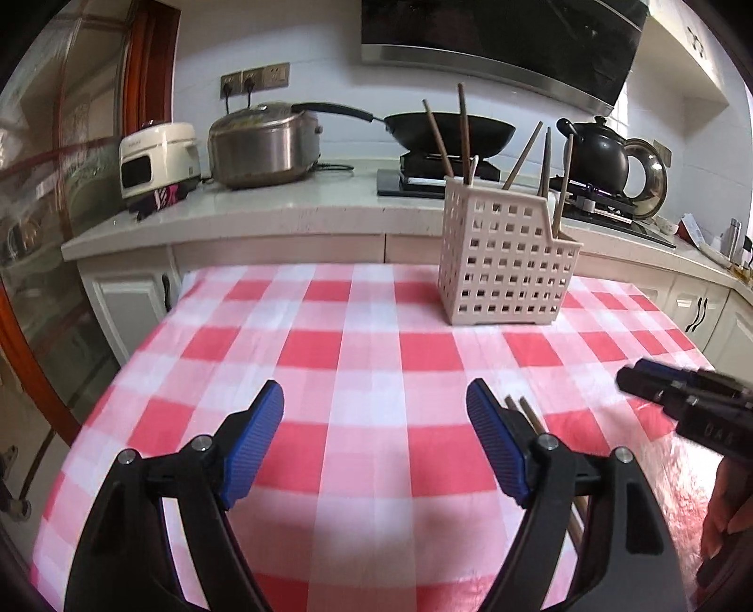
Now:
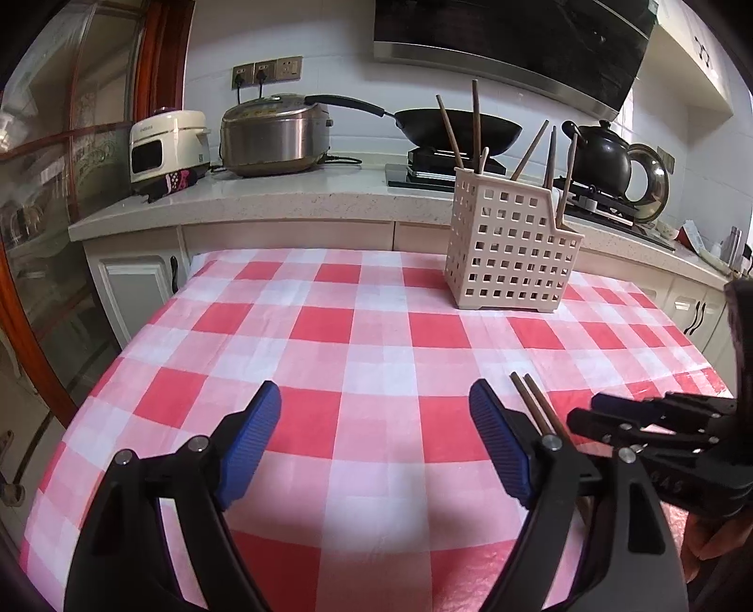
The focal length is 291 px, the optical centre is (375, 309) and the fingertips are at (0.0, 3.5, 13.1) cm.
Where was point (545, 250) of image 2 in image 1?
[542, 262]
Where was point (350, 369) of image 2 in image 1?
[339, 398]
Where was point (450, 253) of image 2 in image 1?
[442, 266]
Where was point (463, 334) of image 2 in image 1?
[456, 355]
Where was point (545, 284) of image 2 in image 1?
[542, 296]
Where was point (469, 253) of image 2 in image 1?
[461, 269]
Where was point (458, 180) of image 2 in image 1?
[447, 190]
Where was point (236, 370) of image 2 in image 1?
[225, 400]
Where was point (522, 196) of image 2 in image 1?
[515, 206]
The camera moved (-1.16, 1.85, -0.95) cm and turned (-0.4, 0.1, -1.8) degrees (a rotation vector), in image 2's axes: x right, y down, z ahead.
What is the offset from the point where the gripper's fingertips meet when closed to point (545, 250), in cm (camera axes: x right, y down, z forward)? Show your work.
In image 1: (542, 262)
Lens distortion: too large to triangulate
Depth by eye ≈ 27.1 cm
Right of the camera ≈ 18.4 cm
Down from the camera ≈ -6.4 cm
Offset = (right, down, depth) − fingertips = (18.4, -6.4, 27.1) − (0.0, 3.5, 13.1) = (18.4, -9.9, 14.0) cm
Between the fingers? no
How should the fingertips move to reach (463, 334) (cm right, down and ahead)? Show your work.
In image 1: (456, 355)
Lens distortion: small
Corrected for the turn = (456, 355) rotated by (0.4, -0.1, 1.8) degrees = (454, 355)
Disparity in y = 355 − 334 = 21 px
Pixels from centre = 355 − 309 = 46 px
Depth = (focal length × move down − pixels from centre × move ahead) ÷ disparity = (291 × 1.85 − 46 × (-0.95)) ÷ 21 = (538.35 − (-43.7)) ÷ 21 = 582.05 ÷ 21 = 27.7 cm
Right of the camera ≈ 8.7 cm
Down from the camera ≈ 2.5 cm
Offset = (right, down, depth) − fingertips = (8.7, 2.5, 27.7) − (0.0, 3.5, 13.1) = (8.7, -1.0, 14.6) cm
Between the fingers? no
